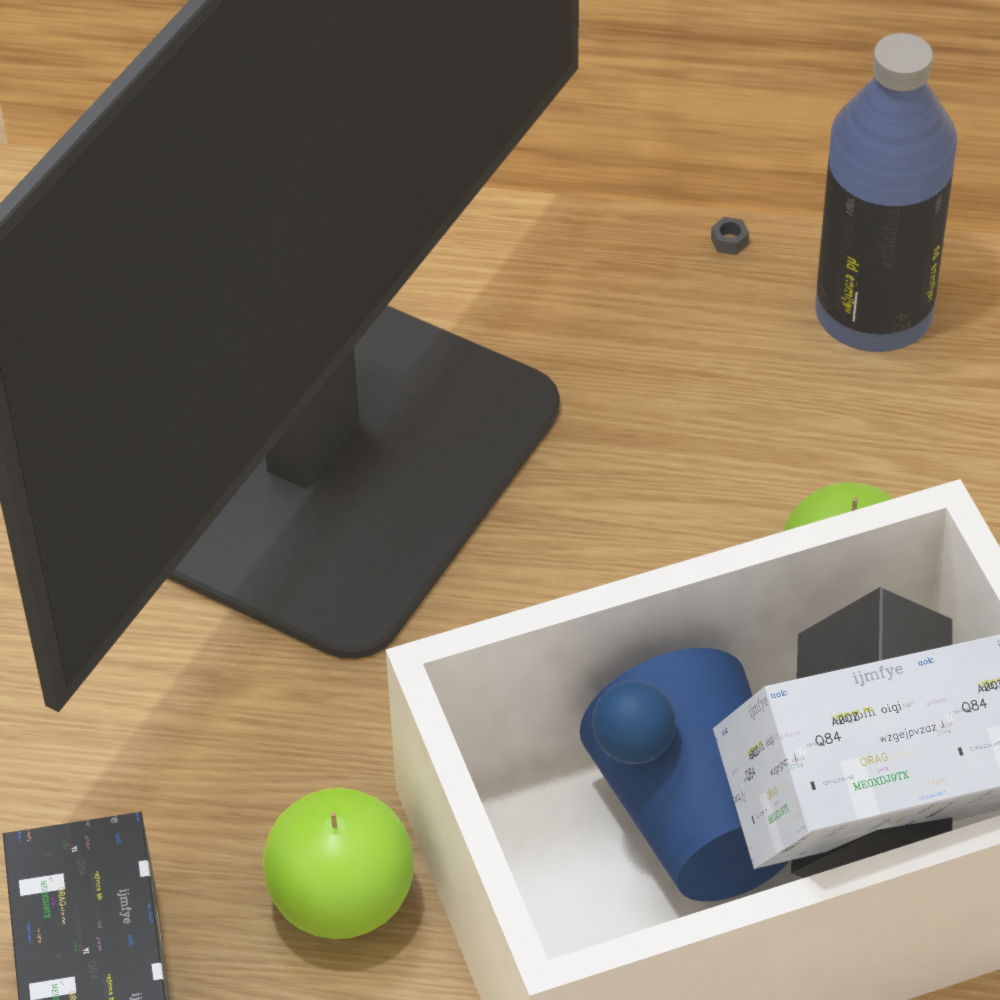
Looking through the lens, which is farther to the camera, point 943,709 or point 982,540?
point 982,540

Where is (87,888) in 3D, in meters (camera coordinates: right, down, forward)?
(-0.194, 0.182, 1.498)

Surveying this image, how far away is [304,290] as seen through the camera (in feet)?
5.23

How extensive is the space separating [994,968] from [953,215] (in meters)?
0.60

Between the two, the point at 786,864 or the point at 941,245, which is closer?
the point at 786,864

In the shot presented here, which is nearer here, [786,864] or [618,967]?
[618,967]

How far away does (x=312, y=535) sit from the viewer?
5.593ft

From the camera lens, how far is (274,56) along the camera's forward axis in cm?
146.3

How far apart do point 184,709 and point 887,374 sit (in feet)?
1.45

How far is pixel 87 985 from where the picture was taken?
146.6 cm

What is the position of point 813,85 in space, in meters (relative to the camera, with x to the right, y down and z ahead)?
(0.189, -0.249, 1.921)

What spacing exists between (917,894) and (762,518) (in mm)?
317

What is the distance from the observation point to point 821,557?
5.135 ft

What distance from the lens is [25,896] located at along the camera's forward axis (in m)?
1.50

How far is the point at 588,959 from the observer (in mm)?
1414

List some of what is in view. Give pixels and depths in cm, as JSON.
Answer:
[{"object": "monitor", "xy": [250, 317], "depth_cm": 155.2}, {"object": "bottle", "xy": [886, 204], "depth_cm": 170.1}]

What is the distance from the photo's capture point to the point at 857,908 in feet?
4.75

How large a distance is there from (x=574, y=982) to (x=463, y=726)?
0.20 metres
